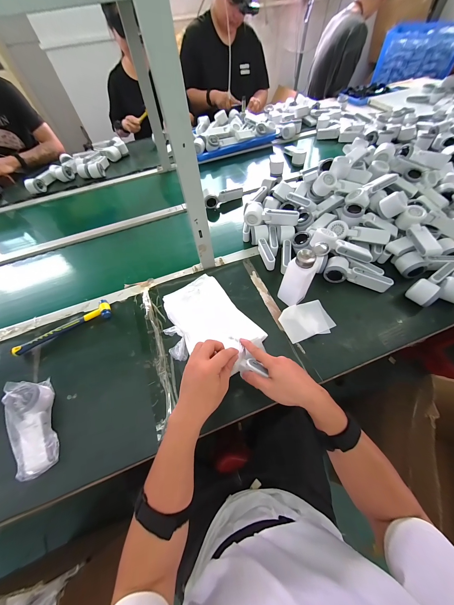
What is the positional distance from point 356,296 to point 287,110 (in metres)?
1.282

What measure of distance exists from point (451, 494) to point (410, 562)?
3.104 ft

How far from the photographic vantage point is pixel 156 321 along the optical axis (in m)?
0.569

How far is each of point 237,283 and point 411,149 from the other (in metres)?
0.782

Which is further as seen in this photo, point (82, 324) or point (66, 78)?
point (66, 78)

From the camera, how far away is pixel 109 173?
109.6cm

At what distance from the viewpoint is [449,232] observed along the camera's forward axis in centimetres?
63.9

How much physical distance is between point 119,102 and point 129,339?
149.7cm

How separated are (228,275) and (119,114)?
1409 millimetres

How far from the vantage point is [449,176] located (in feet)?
2.299

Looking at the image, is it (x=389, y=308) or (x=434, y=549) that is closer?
(x=434, y=549)

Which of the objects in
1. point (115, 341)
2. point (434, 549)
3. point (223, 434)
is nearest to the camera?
point (434, 549)

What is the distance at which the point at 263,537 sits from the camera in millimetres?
359

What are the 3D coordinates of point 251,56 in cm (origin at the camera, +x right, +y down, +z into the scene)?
(15.0, -152.3, 130.3)

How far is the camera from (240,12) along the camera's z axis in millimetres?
1113

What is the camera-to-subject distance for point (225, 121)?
1.083m

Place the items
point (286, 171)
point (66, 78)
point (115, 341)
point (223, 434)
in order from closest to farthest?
1. point (115, 341)
2. point (223, 434)
3. point (286, 171)
4. point (66, 78)

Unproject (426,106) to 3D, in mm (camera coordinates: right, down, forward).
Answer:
(1050, -1035, 1112)

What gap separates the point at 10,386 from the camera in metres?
0.420

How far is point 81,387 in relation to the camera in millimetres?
510

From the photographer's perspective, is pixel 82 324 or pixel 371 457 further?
pixel 82 324

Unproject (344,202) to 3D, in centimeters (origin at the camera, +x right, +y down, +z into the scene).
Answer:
(37.2, -31.9, 66.9)

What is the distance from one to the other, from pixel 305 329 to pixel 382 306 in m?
0.235
